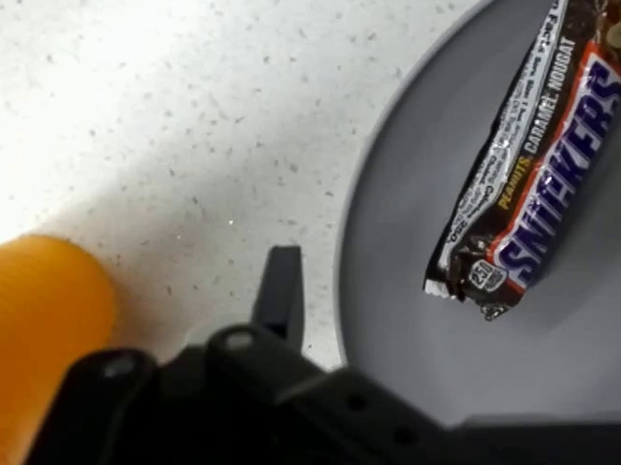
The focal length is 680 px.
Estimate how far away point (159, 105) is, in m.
0.259
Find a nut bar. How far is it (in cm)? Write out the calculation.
Location: (566, 91)
Opposite edges: (507, 96), (601, 141)
Apparent size = √((601 - 507)² + (141 - 96)²) = 104 px
Actual size ≈ 3.5 cm
Depth = focal length · actual size / apparent size = 680 · 3.5 / 104 = 22.9 cm
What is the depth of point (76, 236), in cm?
27.5
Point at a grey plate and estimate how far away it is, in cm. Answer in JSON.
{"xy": [545, 362], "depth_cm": 26.8}
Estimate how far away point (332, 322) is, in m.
0.275
